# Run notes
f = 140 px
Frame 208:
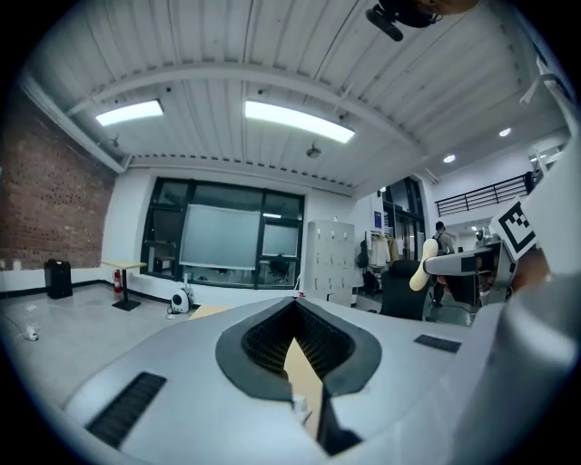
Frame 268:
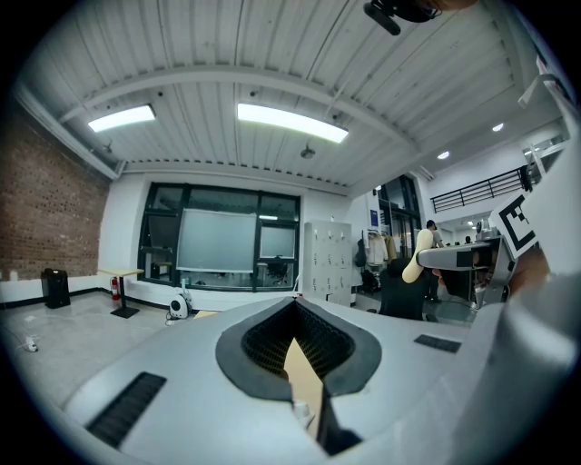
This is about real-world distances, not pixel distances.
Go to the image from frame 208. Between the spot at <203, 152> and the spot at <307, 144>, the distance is 1.9m.
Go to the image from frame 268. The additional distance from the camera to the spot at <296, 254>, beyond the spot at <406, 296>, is 1.9m.
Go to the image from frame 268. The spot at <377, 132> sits 1.5m from the camera.
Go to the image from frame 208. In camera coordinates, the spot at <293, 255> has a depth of 2.9m.
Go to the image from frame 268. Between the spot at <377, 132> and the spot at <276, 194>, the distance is 2.3m.
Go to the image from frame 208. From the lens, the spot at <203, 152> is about 2.0m away.
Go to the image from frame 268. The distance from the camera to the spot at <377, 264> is 2.8m.
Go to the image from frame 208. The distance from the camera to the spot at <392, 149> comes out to 1.7m.
